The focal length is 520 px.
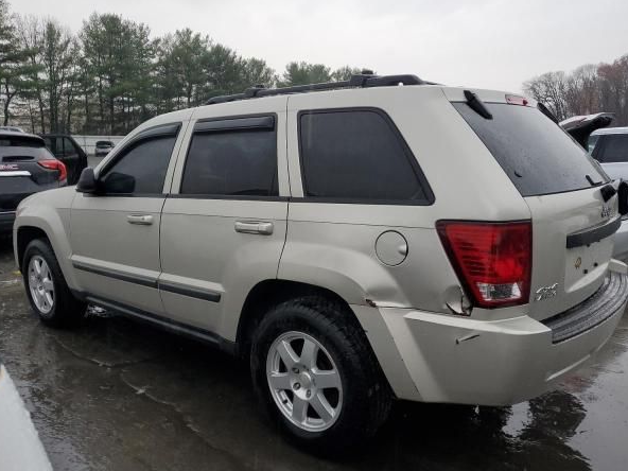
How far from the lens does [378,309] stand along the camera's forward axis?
7.37 ft

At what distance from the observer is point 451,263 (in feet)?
6.92

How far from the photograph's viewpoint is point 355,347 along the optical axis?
7.71 ft

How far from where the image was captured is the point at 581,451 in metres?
2.69

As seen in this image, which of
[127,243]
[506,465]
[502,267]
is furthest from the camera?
[127,243]

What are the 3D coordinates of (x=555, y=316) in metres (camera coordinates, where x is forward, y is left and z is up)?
(2.35, -1.09, -0.37)

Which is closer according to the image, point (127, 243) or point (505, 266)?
point (505, 266)

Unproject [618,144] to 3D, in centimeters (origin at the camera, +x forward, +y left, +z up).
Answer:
(770, -452, 135)

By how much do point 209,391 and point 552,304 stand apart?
208 cm

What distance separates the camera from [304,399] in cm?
258

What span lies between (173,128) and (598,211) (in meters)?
2.55

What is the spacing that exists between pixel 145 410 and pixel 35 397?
752 mm

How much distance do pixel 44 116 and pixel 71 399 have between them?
165 ft

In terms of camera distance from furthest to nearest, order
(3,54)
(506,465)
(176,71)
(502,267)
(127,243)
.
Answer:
(176,71) > (3,54) > (127,243) > (506,465) > (502,267)

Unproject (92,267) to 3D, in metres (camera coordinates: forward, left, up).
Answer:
(3.78, 1.62, -0.24)

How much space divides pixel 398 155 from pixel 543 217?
26.4 inches

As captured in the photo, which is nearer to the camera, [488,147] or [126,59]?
[488,147]

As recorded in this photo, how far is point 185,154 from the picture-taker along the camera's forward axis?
326cm

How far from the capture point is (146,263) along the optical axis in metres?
3.36

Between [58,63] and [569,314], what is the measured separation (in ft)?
168

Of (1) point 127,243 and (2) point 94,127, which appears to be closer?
(1) point 127,243

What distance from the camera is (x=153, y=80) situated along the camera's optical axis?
46.4 metres

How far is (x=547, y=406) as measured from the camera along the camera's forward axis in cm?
315
